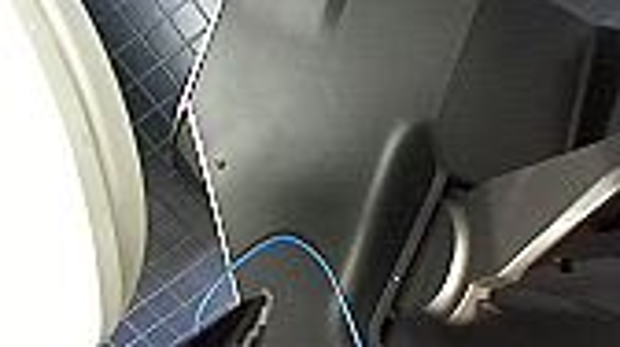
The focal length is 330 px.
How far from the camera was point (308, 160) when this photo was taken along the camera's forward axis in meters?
0.307

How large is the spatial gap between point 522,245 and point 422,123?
0.476 feet

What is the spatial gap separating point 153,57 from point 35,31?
1.497 feet

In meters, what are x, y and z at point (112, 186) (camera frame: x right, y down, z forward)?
(-0.104, 0.002, 0.178)

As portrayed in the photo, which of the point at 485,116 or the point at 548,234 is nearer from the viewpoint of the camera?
the point at 548,234

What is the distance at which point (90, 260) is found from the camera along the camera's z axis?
167 mm

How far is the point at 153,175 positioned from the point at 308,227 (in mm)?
403

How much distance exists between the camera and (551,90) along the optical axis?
15.08 inches

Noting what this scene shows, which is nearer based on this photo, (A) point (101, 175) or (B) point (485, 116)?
(A) point (101, 175)

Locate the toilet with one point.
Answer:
[46, 186]

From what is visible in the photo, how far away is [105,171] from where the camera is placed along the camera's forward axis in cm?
17.4

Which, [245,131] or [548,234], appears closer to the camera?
[548,234]

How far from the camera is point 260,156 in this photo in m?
0.299

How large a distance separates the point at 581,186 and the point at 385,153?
0.497 feet

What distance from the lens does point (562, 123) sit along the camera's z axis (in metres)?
0.383

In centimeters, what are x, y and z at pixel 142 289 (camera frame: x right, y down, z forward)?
(-31.8, 21.0, 64.2)

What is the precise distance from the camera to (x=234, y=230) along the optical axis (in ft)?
0.978

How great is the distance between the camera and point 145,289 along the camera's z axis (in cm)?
64.3
